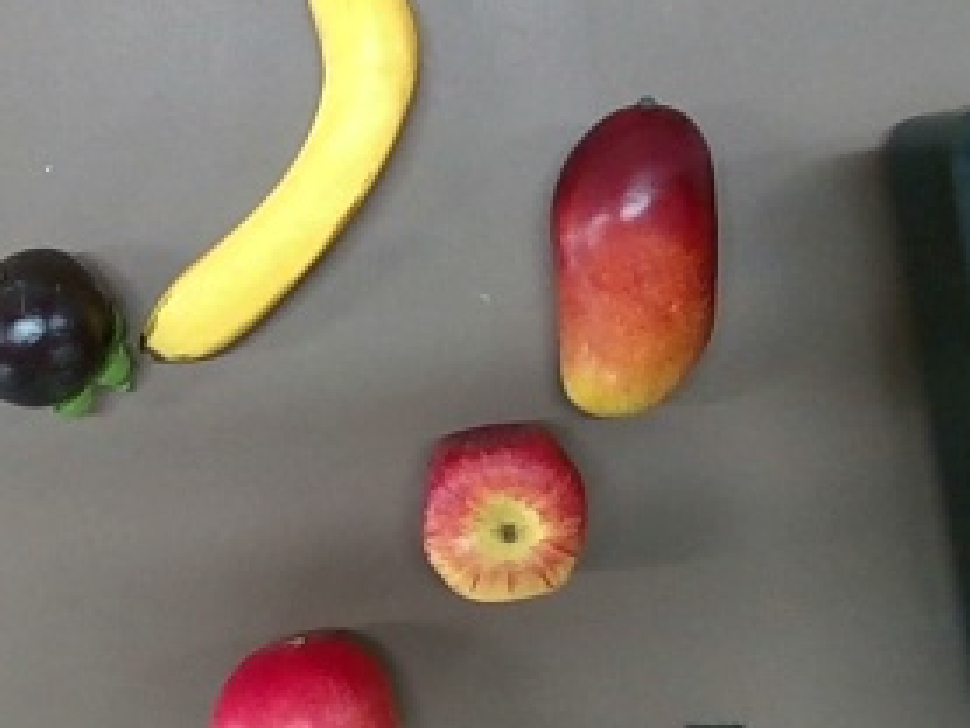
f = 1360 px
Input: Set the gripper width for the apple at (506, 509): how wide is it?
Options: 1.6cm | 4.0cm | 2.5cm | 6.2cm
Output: 6.2cm
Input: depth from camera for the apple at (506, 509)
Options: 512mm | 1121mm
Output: 512mm
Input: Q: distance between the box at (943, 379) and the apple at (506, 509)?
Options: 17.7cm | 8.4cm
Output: 17.7cm
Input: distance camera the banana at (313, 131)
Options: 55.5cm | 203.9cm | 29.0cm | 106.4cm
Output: 55.5cm
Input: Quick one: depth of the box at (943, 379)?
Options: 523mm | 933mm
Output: 523mm
